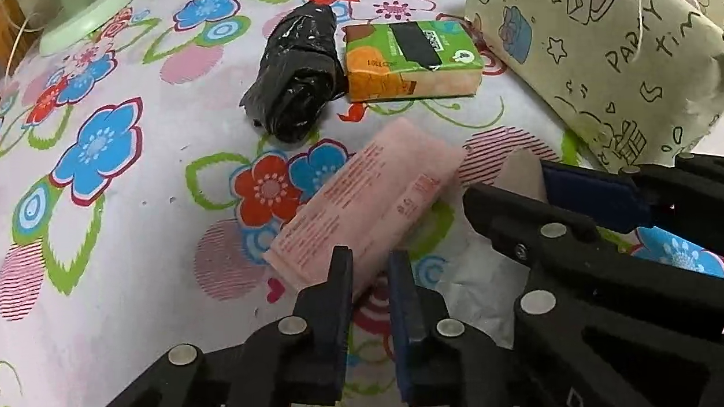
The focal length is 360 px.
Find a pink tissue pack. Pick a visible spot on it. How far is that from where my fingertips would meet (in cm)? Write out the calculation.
Where the fingertips would meet: pixel (365, 258), depth ≈ 13.1 cm
Pink tissue pack: pixel (363, 207), depth ≈ 14.1 cm
Ahead = object depth - fingertip depth = 14.1 - 13.1 = 1.0 cm
Right of the fingertips ≈ -0.1 cm
Down from the fingertips ≈ -1.8 cm
Distance = √(ahead² + right² + down²) = √(1.0² + (-0.1)² + (-1.8)²) = 2.1 cm
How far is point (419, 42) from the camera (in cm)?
18.7
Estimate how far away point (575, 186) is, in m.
0.108
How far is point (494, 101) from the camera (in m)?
0.191
